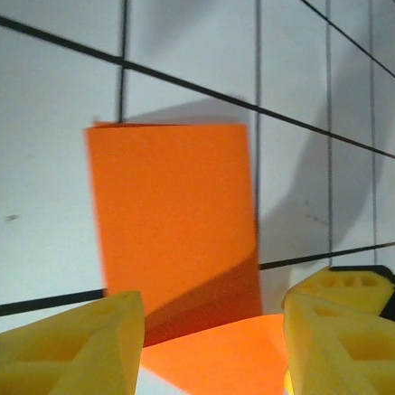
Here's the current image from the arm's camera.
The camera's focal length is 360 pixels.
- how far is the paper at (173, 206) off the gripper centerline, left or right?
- Left by 0.019 meters.
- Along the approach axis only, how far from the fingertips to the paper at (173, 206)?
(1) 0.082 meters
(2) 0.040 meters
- 1
